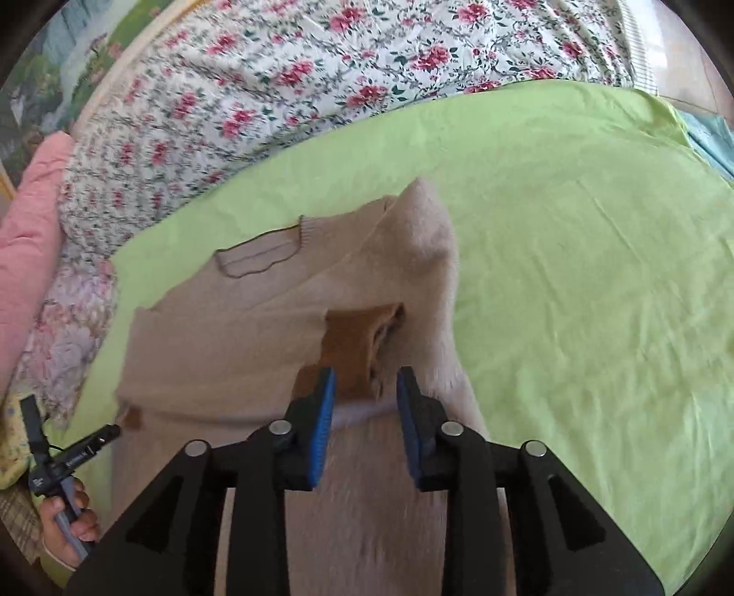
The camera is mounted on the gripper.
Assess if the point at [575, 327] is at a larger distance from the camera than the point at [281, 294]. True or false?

false

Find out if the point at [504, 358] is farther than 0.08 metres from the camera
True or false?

true

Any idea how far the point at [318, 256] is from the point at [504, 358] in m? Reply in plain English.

Going straight from the point at [318, 256] to the point at [504, 358] covers 0.208 metres.

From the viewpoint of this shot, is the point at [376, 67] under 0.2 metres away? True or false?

false

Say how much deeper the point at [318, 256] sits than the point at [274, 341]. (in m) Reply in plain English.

Measured from the camera, the point at [318, 256] sits behind the point at [274, 341] by 0.049 metres.

